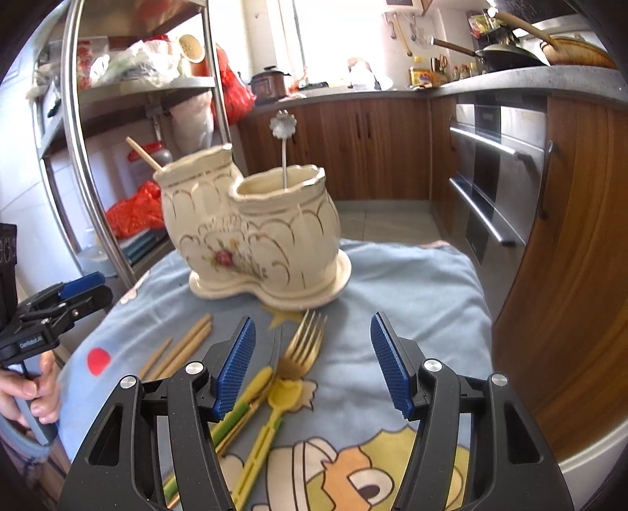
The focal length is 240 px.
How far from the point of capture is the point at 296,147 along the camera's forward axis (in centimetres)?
140.3

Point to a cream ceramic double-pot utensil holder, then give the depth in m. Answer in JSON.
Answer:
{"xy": [255, 236], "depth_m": 0.173}

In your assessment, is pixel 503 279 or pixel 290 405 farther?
pixel 503 279

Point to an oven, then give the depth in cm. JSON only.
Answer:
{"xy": [495, 177], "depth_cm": 50.0}

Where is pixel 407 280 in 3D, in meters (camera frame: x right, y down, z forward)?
(0.095, 0.020, 0.234)

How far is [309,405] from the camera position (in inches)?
5.81

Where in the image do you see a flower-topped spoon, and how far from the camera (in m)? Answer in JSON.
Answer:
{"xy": [283, 130], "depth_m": 0.212}

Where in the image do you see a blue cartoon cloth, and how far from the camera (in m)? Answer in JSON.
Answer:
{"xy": [393, 299], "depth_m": 0.218}

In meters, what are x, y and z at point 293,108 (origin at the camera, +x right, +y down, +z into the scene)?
(-0.125, -0.913, 1.255)

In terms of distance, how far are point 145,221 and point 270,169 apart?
1.156m

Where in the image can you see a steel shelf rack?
(90, 130)

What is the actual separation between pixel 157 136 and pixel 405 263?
3.480 ft

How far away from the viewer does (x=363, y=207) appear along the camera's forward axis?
154.9 centimetres

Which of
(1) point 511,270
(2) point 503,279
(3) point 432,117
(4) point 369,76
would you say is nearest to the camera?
(1) point 511,270

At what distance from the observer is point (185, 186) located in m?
0.175

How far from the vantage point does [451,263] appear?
23.9cm

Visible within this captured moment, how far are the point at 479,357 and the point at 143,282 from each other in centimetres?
41.2

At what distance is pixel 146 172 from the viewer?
2.171 ft

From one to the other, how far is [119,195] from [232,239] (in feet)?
2.740

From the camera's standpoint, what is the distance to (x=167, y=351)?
0.647 ft

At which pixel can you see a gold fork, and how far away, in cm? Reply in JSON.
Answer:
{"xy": [304, 342], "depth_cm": 19.0}

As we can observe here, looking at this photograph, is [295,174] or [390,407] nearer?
[390,407]

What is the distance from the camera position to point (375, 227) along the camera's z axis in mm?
1392
